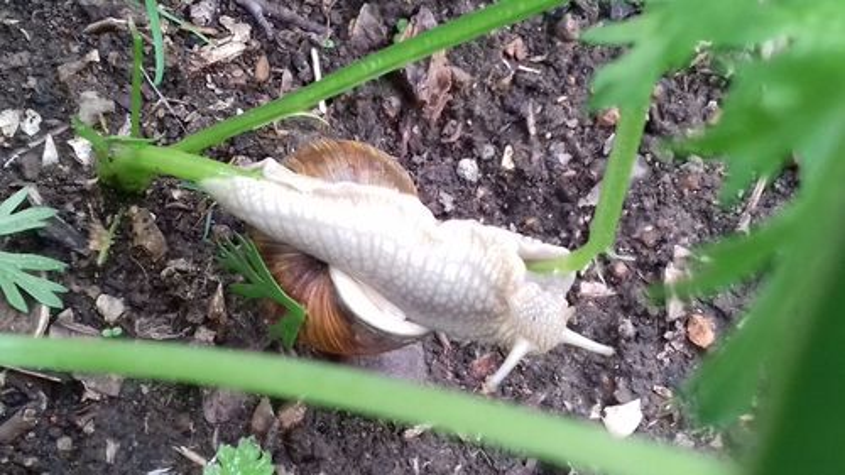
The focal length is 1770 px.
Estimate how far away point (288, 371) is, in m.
0.208
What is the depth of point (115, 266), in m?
0.338
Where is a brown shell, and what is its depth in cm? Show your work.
Location: (315, 271)
Edge pixels: (321, 350), (343, 141)
Size in pixels = √((343 - 321)² + (350 - 141)²) = 210 px
Actual size ≈ 4.0 cm
Distance = focal length × actual size / size in pixels = 1770 × 4.0 / 210 = 33.7 cm
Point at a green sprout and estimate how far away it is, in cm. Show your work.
Location: (261, 286)
Edge pixels: (227, 239), (298, 333)
Size in pixels = √((298 - 227)² + (333 - 239)²) = 118 px
Actual size ≈ 2.2 cm
Distance = focal length × actual size / size in pixels = 1770 × 2.2 / 118 = 33.0 cm
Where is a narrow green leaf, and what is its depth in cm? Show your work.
Location: (136, 78)
Edge pixels: (134, 22), (136, 136)
Size in pixels = √((136 - 134)² + (136 - 22)²) = 114 px
Actual size ≈ 2.0 cm
Distance = focal length × actual size / size in pixels = 1770 × 2.0 / 114 = 31.1 cm
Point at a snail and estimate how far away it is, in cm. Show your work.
Location: (392, 259)
Edge pixels: (203, 181), (612, 350)
Size in pixels = √((612 - 203)² + (350 - 181)²) = 443 px
Actual size ≈ 8.3 cm
Distance = focal length × actual size / size in pixels = 1770 × 8.3 / 443 = 33.2 cm
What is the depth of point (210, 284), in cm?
34.3
